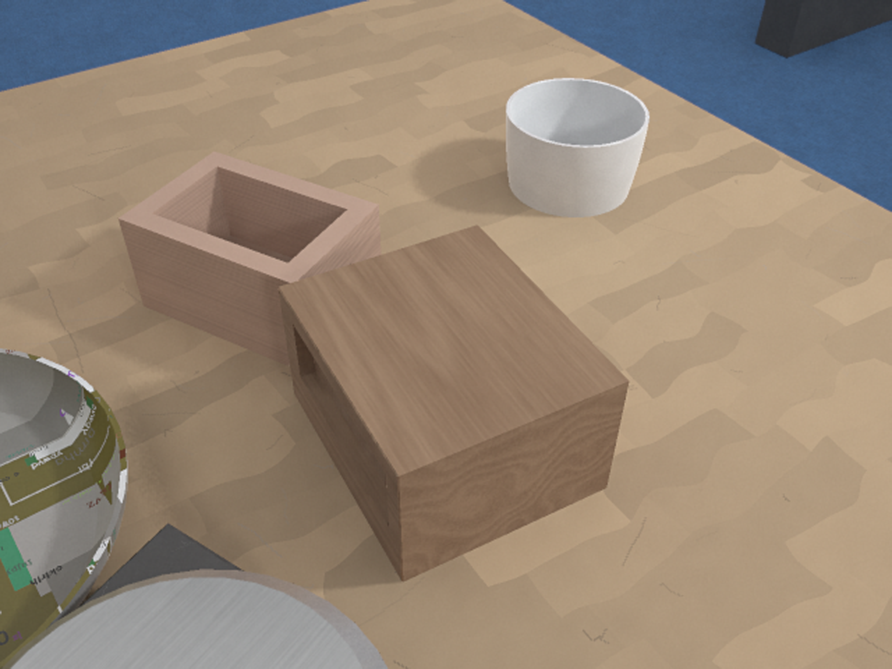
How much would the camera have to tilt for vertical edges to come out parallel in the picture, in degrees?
42 degrees
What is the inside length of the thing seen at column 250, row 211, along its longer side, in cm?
6.5 cm
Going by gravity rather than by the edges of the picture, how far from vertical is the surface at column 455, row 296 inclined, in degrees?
90 degrees
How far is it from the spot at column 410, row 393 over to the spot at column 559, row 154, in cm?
17.9 cm
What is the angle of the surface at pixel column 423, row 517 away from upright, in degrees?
0 degrees
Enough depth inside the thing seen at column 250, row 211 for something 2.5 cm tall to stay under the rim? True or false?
true
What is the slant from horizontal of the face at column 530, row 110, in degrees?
86 degrees
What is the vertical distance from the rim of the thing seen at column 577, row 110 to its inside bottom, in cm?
3.5 cm
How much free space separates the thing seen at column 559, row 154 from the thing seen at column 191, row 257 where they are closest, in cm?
9.1 cm
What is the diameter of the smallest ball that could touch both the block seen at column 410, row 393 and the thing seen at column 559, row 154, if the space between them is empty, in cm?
8.9 cm
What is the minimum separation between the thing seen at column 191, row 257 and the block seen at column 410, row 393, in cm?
0.8 cm
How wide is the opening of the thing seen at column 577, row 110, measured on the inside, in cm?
6.4 cm
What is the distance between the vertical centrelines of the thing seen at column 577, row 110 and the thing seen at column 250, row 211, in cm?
16.8 cm
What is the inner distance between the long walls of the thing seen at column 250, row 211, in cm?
4.0 cm
